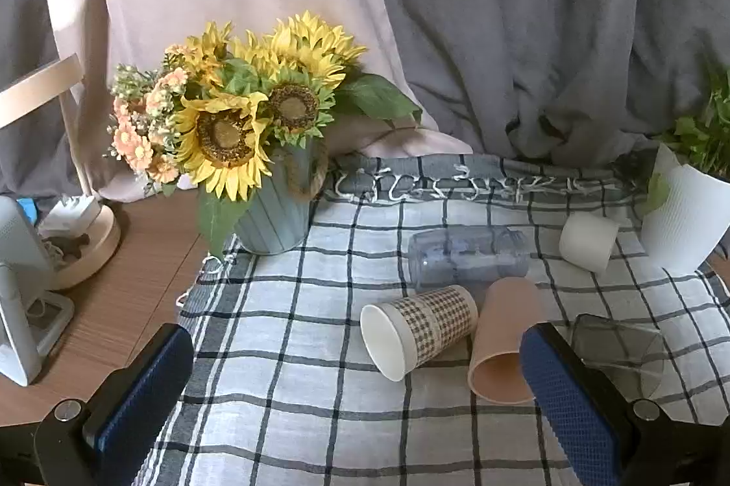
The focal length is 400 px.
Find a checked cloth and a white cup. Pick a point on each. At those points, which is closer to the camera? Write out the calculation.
Checked cloth: pixel (297, 482), depth: about 26.5 cm
White cup: pixel (405, 330), depth: about 31.4 cm
Compare the depths: 26.5 < 31.4
Closer to the camera: checked cloth
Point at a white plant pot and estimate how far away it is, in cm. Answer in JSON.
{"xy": [686, 227], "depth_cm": 36.1}
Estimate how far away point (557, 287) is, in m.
0.414
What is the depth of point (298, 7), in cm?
45.3
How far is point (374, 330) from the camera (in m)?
0.343
